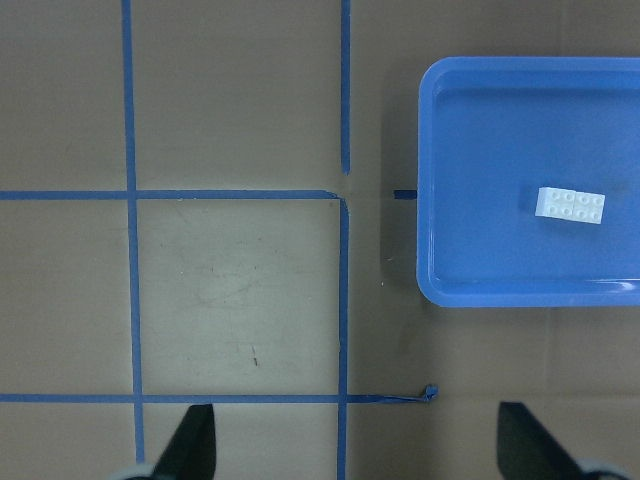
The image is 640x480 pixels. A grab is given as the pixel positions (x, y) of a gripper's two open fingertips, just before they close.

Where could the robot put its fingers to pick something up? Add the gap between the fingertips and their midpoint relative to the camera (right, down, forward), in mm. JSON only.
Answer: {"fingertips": [[563, 228], [570, 181]], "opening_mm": 53, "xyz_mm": [275, -39, 523]}

